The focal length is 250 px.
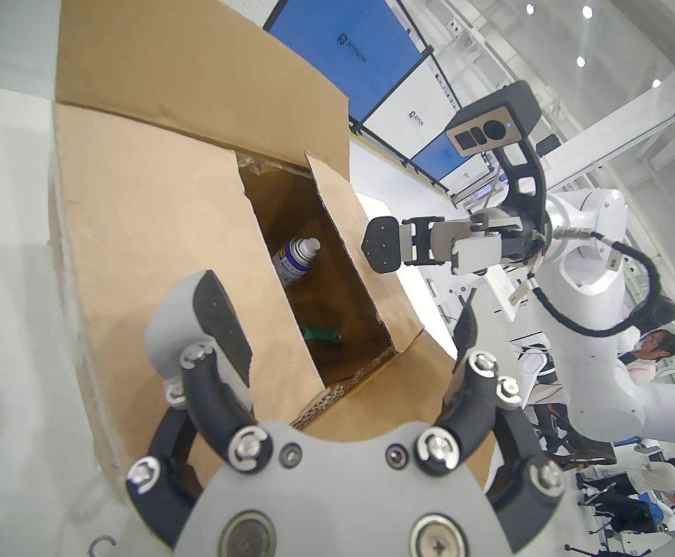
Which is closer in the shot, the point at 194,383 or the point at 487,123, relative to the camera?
the point at 194,383

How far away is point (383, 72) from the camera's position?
2443mm

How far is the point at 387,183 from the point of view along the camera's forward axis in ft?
10.184

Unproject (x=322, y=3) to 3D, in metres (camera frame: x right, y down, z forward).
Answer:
(-0.168, -2.066, 1.751)

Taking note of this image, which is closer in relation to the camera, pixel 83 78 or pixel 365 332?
pixel 83 78

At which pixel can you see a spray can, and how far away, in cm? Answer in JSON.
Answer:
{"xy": [297, 257], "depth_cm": 31.0}

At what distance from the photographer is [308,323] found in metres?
0.400

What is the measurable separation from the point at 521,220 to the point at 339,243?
232 millimetres

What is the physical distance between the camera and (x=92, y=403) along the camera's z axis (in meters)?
0.101

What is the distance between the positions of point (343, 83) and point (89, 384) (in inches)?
119.94

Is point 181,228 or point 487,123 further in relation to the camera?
point 487,123

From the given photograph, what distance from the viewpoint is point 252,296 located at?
6.98 inches

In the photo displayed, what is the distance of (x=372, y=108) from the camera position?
279.7 cm

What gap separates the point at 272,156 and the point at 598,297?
0.349 metres

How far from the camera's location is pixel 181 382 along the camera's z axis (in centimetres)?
8.0

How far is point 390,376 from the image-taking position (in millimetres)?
226

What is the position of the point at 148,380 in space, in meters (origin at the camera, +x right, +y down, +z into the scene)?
(-0.092, 0.048, 0.114)

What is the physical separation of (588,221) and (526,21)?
23.627 ft
